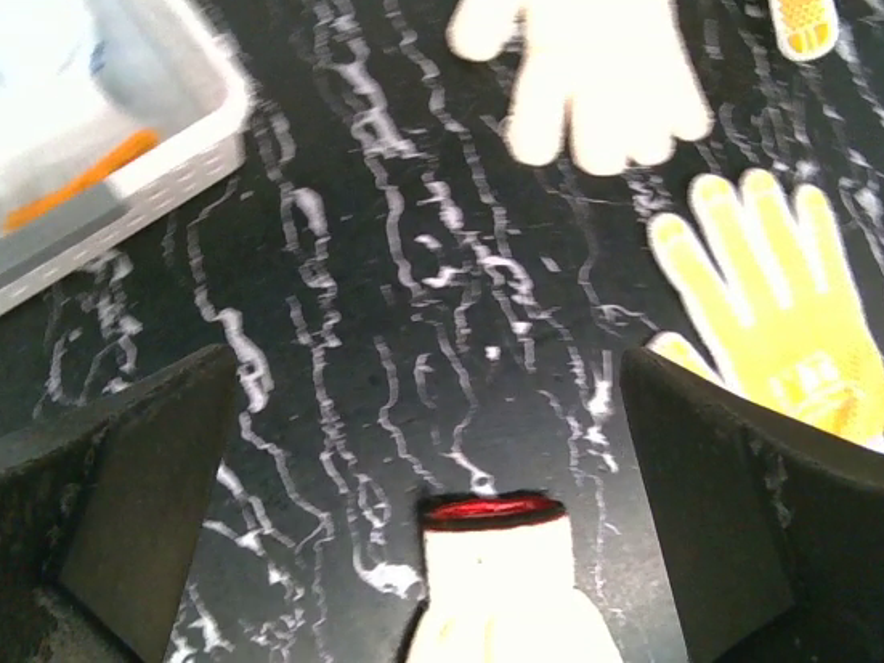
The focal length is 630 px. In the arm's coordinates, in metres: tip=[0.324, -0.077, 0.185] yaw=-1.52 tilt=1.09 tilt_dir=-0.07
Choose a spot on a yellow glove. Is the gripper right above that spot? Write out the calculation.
Yellow glove: at (783, 329)
Where the gripper would land: (356, 389)
Offset right in the image ≈ 0.246 m
Offset up in the image ≈ 0.037 m
Image right, in the arm's axes = (cos(yaw), sin(yaw)) = (cos(-1.52), sin(-1.52)) = (0.051, -0.999)
Image up, in the arm's axes = (-sin(yaw), cos(yaw)) = (0.999, 0.051)
Move = offset right × image right + offset up × image up = 0.246 × (0.051, -0.999) + 0.037 × (0.999, 0.051) = (0.050, -0.244) m
New position = tip + move = (0.324, -0.077) + (0.050, -0.244) = (0.374, -0.321) m
Distance to move = √(0.050² + (-0.244)²) = 0.249 m
Lined up (within 0.02 m)? 0.249 ≥ 0.02, so no
